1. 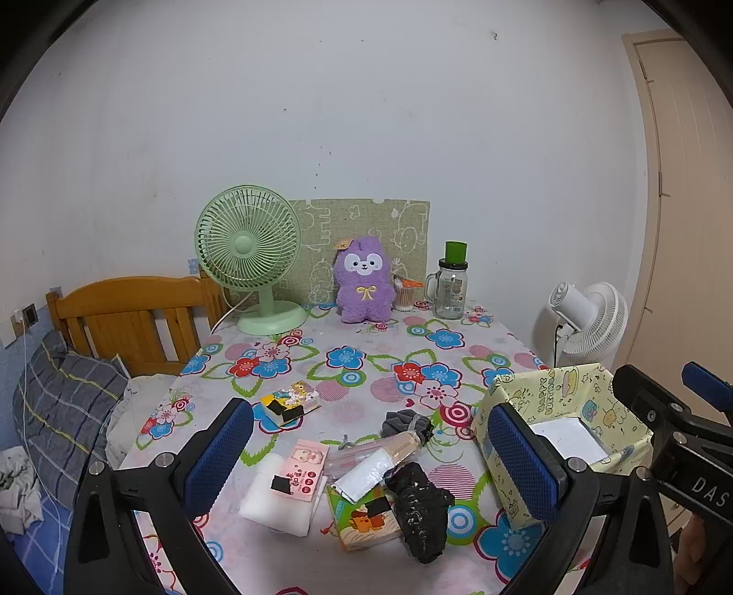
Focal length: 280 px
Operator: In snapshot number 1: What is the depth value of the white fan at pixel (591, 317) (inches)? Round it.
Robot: I'd say 27 inches.
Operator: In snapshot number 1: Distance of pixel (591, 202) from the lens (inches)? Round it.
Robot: 29 inches from the camera.
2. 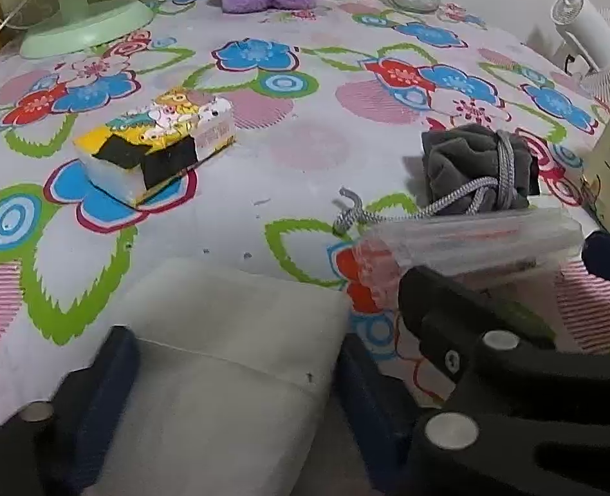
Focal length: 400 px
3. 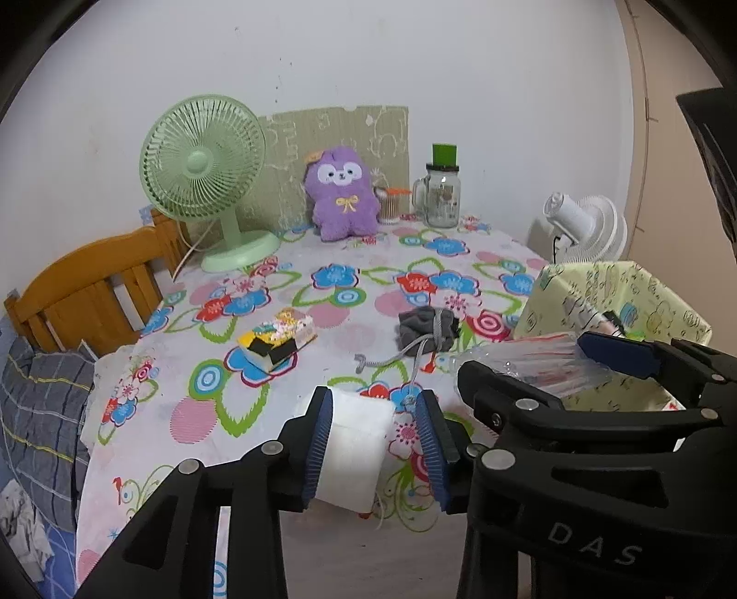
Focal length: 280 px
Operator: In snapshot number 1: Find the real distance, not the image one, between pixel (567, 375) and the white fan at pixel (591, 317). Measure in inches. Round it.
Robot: I get 23 inches.
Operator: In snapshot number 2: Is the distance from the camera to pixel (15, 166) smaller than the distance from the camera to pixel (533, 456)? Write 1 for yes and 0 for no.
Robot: 0
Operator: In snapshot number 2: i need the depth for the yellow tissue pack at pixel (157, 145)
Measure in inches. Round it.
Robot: 7 inches.
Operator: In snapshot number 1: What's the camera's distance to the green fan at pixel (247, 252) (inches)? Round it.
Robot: It's 19 inches away.
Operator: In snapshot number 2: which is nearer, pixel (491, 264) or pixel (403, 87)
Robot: Looks like pixel (491, 264).
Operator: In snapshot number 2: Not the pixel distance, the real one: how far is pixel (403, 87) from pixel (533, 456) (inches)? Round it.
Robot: It's about 11 inches.
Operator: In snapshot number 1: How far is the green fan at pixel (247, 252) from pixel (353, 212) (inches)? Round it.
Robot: Roughly 13 inches.
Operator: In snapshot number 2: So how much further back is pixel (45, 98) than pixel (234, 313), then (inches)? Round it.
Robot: It's 6 inches farther away.
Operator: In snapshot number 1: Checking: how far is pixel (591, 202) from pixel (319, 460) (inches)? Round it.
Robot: About 45 inches, straight-line.
